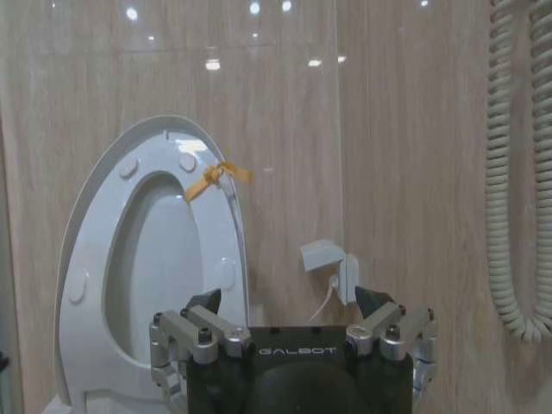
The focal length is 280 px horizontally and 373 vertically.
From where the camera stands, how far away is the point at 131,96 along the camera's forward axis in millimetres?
882

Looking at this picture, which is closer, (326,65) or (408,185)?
(408,185)

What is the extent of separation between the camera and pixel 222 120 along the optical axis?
35.64 inches

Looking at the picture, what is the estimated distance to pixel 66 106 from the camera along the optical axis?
87.2 centimetres

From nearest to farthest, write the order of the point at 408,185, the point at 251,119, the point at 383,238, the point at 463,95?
the point at 463,95 < the point at 408,185 < the point at 383,238 < the point at 251,119

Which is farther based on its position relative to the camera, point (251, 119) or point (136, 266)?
point (251, 119)

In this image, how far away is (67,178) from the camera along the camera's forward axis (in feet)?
2.86

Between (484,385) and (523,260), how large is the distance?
0.14 meters

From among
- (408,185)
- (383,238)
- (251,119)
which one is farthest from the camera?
(251,119)

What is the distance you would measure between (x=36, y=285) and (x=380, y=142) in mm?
1051

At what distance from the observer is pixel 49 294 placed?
2.810ft

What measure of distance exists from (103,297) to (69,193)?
1.537ft

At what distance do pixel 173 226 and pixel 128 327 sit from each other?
18.6 centimetres

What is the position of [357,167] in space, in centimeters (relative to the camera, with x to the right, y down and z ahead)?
(21.5, -8.8, 76.3)

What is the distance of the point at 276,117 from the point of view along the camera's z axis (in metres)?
0.91

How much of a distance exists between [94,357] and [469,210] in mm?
667

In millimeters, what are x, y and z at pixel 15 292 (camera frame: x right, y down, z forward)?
(-822, 192, 857)

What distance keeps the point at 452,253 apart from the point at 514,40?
204 mm

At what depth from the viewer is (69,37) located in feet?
2.85

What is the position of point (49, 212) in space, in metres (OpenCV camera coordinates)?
(-0.722, 0.005, 0.866)

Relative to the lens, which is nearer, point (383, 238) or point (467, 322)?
point (467, 322)

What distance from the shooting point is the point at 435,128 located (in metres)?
0.42

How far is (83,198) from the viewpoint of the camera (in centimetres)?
60.6
